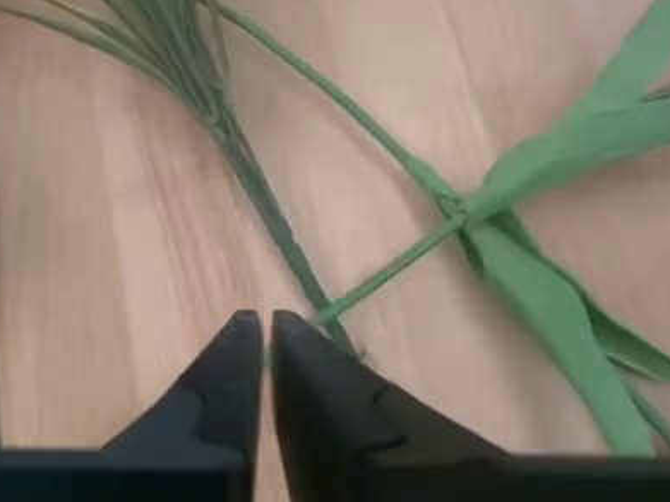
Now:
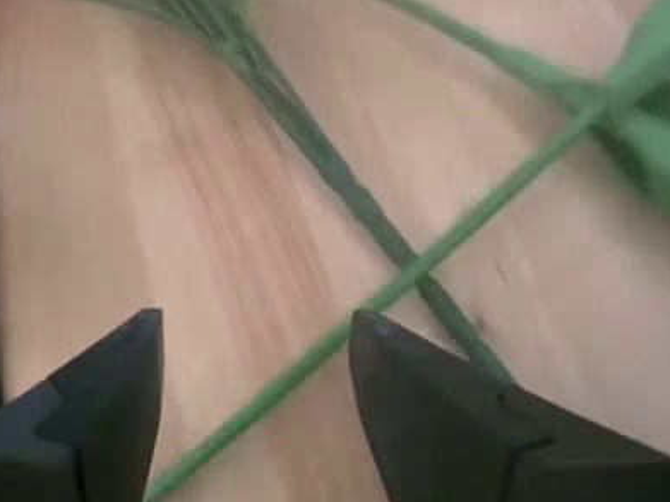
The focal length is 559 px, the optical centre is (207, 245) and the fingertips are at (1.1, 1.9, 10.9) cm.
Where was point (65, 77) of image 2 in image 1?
[63, 103]
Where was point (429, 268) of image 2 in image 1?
[337, 313]
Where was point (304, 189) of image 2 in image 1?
[253, 238]
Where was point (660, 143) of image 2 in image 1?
[493, 252]
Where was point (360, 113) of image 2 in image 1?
[303, 189]
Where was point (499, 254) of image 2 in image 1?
[384, 308]
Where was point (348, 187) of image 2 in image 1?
[287, 243]
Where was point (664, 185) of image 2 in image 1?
[491, 279]
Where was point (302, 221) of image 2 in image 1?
[249, 263]
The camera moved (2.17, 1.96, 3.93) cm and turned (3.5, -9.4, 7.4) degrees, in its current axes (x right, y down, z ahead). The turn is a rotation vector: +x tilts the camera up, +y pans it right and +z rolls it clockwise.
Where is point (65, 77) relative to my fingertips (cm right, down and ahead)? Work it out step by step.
In image 1: (63, 103)
Lens distortion: small
Without the rotation = (63, 103) rotated by (-3.5, 9.4, -7.4) degrees = (145, 156)
Disparity in x = 145 − 65 = 80 px
Pixels from centre = 145 − 207 = -62 px
Depth = (focal length × move right − pixels from centre × move ahead) ÷ disparity = (559 × 2.17 − (-62) × 3.93) ÷ 80 = (1213.03 − (-243.66)) ÷ 80 = 1456.69 ÷ 80 = 18.2 cm
Right of the camera = (x − centre x) × depth ÷ focal length = (65 − 207) × 18.2 ÷ 559 = -4.6 cm
Down from the camera = (y − centre y) × depth ÷ focal length = (77 − 245) × 18.2 ÷ 559 = -5.5 cm
Offset = (right, down, depth) − fingertips = (-4.6, -5.5, 18.2) − (1.1, 1.9, 10.9) = (-5.7, -7.4, 7.3) cm
Would the fingertips close on that exact spot? no
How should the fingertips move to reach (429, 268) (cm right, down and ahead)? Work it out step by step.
In image 1: (337, 313)
Lens distortion: small
Without the rotation = (337, 313) rotated by (-3.5, 9.4, -7.4) degrees = (451, 328)
Disparity in y = 328 − 268 = 60 px
Pixels from centre = 328 − 245 = 83 px
Depth = (focal length × move down − pixels from centre × move ahead) ÷ disparity = (559 × 1.96 − 83 × 3.93) ÷ 60 = (1095.64 − 326.19) ÷ 60 = 769.45 ÷ 60 = 12.8 cm
Right of the camera = (x − centre x) × depth ÷ focal length = (429 − 207) × 12.8 ÷ 559 = 5.1 cm
Down from the camera = (y − centre y) × depth ÷ focal length = (268 − 245) × 12.8 ÷ 559 = 0.5 cm
Offset = (right, down, depth) − fingertips = (5.1, 0.5, 12.8) − (1.1, 1.9, 10.9) = (4.0, -1.4, 1.9) cm
Would the fingertips close on that exact spot? no
